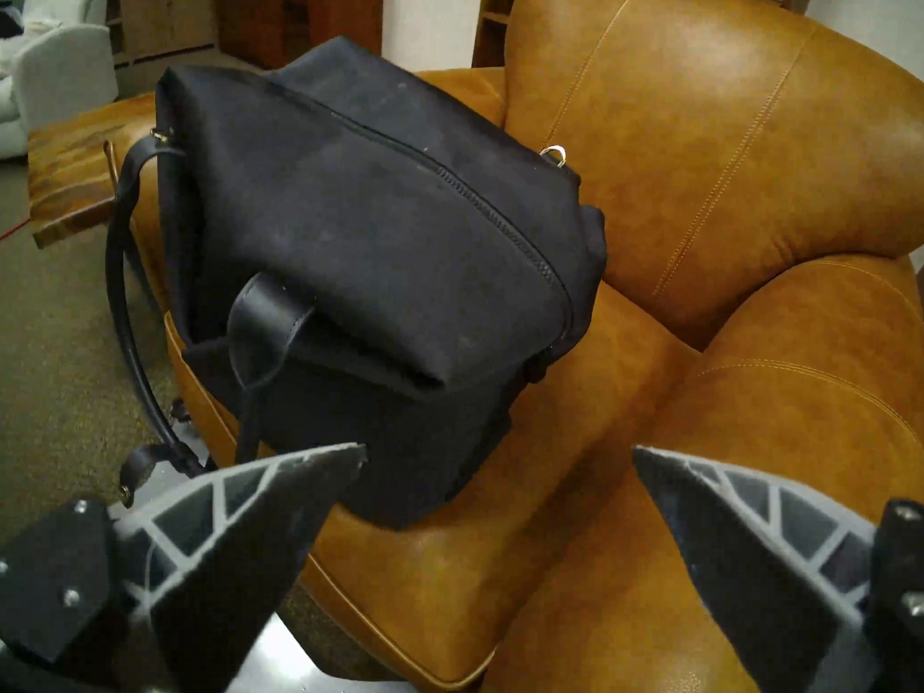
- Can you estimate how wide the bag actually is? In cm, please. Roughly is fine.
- Roughly 33 cm
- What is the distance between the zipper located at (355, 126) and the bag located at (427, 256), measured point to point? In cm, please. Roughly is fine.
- Roughly 15 cm
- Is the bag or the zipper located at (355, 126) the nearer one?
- The bag
